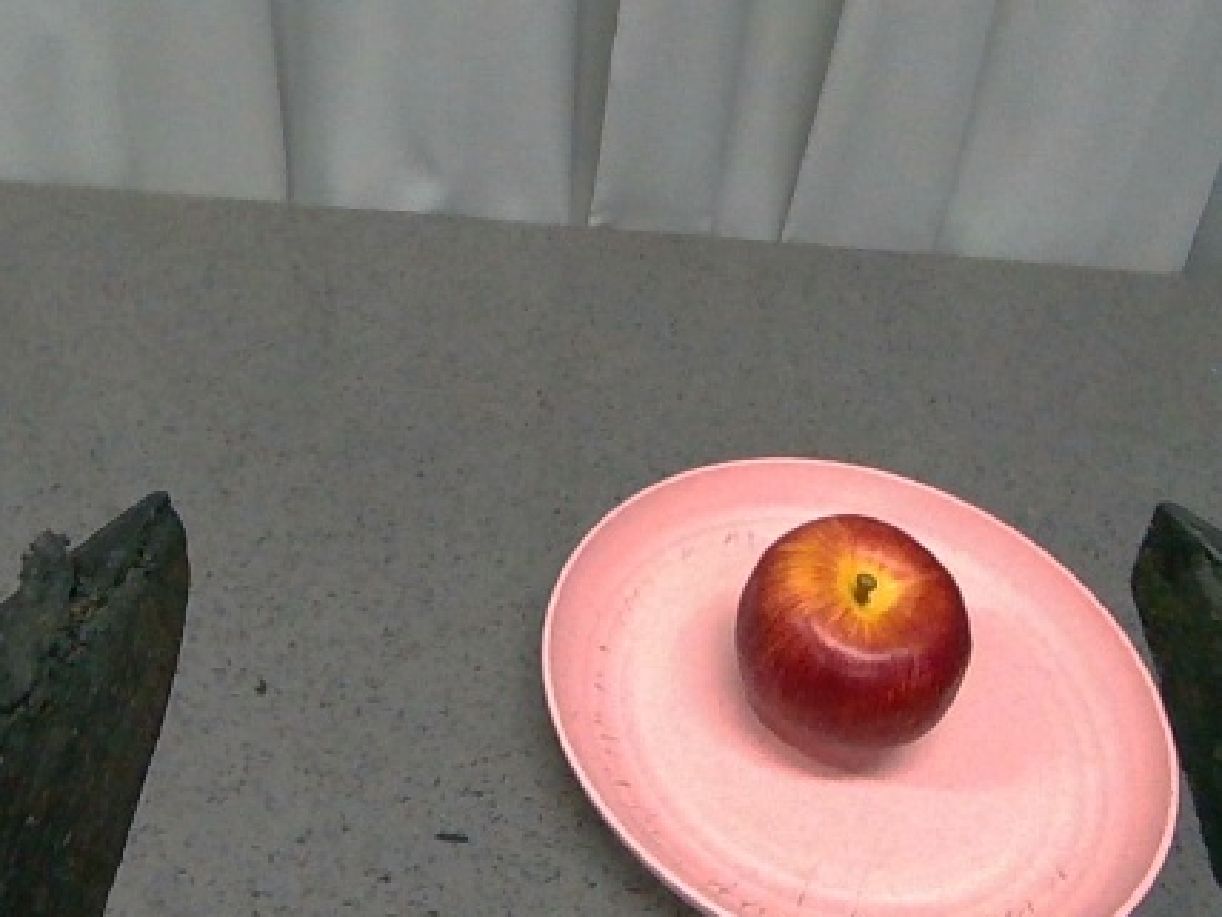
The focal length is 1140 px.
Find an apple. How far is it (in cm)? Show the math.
Location: (849, 632)
Edge pixels: (797, 746), (904, 531)
Span in pixels = sqrt((904 - 797)^2 + (746 - 531)^2) = 240 px
Real span: about 8.4 cm
Distance from the camera = focal length * real span / span in pixels = 1140 * 8.4 / 240 = 39.9 cm
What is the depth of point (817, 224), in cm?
73.9
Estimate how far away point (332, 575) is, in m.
0.480
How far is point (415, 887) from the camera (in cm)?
36.7
